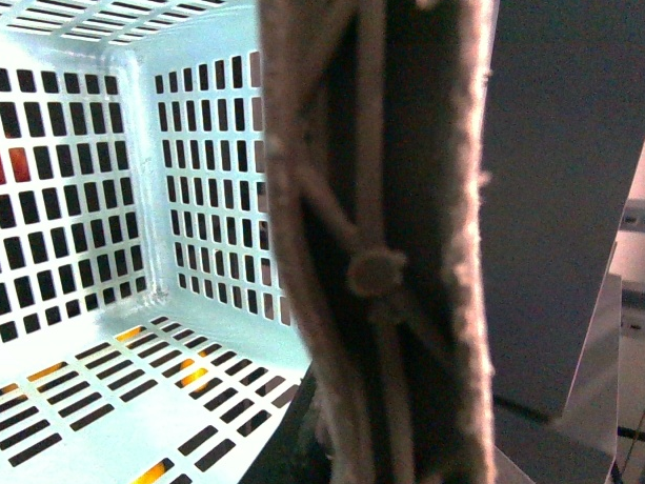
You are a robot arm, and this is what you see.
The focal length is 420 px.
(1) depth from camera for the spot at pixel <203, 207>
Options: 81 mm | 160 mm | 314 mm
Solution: 314 mm
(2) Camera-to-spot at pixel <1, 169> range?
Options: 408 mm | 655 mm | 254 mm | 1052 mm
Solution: 254 mm
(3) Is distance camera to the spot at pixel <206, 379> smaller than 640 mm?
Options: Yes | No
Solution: Yes
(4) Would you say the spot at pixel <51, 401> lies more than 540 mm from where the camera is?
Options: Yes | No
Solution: No
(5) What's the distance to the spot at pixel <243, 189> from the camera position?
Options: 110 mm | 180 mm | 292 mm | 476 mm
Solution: 292 mm
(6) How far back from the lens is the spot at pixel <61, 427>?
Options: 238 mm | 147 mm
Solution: 238 mm
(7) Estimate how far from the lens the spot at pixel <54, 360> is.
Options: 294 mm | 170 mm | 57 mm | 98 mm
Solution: 294 mm
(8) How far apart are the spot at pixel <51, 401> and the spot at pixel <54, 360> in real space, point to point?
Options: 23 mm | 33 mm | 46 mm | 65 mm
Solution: 46 mm
